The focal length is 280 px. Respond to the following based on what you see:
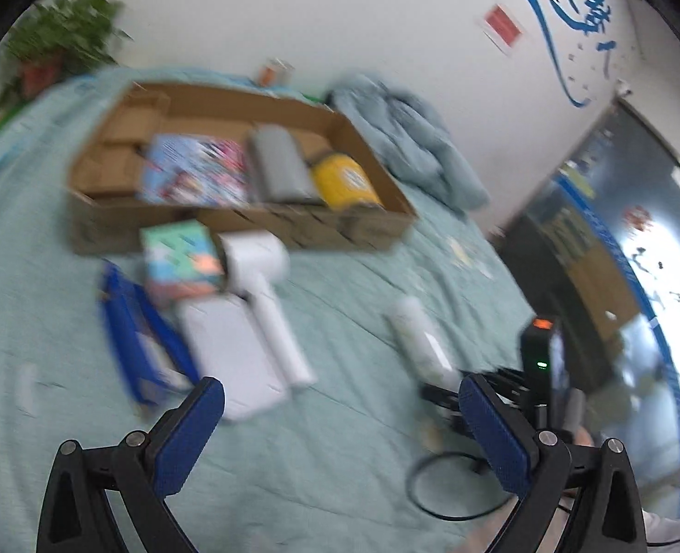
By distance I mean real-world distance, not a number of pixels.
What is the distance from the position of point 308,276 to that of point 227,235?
0.366 ft

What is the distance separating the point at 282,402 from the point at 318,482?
0.269 ft

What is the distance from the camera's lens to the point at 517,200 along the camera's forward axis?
6.985ft

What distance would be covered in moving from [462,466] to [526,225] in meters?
2.64

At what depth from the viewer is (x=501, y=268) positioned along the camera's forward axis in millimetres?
666

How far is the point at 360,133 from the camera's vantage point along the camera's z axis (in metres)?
0.53

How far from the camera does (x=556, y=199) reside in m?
1.94

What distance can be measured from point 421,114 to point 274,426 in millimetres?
744

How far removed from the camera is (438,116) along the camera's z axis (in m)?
0.68

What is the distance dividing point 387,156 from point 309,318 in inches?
18.39

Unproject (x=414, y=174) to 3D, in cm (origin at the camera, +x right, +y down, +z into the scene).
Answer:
(18.0, -25.0, 64.1)

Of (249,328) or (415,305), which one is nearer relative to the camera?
(249,328)

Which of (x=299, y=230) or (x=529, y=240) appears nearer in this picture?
(x=299, y=230)

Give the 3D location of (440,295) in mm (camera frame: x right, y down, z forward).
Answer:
(164, 30, 441)

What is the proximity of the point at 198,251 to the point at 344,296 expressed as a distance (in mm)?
185

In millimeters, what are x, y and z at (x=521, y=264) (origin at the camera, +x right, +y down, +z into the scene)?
(1718, -132, 2293)

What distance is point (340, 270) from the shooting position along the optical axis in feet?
1.24

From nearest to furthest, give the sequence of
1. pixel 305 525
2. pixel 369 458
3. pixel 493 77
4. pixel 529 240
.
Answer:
pixel 305 525
pixel 369 458
pixel 493 77
pixel 529 240

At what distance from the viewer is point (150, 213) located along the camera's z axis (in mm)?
221

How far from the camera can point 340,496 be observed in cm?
20.0

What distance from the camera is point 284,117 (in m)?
0.53

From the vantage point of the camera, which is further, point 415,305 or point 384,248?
point 384,248

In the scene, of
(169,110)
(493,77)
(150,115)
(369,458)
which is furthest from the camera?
(493,77)
